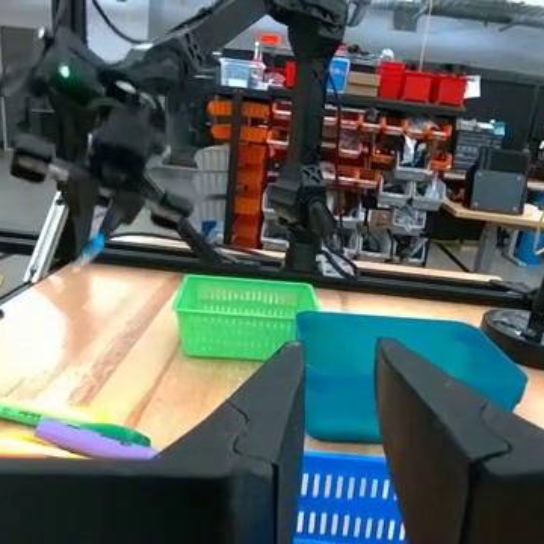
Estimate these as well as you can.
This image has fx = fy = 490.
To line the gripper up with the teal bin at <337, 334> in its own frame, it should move 39 millimetres right and 175 millimetres down.
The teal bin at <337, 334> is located 390 millimetres from the end effector's fingertips.
